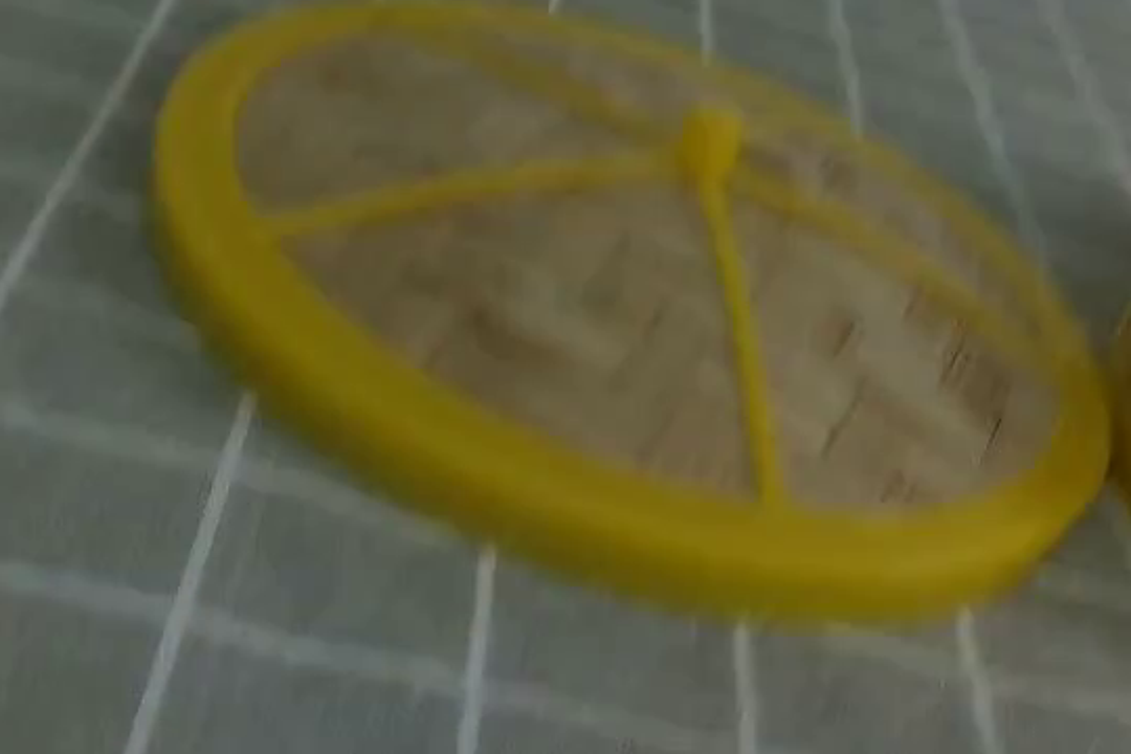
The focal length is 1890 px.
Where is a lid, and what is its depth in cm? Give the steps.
Pixel: (635, 313)
Opposite edges: (159, 134), (1096, 486)
Span in the image = √((1096 − 159)² + (486 − 134)²) = 1001 px
Actual span ≈ 20.1 cm
Depth = focal length × actual span ÷ span in the image = 1890 × 20.1 ÷ 1001 = 38.0 cm
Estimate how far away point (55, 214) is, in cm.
35.8
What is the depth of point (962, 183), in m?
0.55
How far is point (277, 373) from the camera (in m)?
0.32
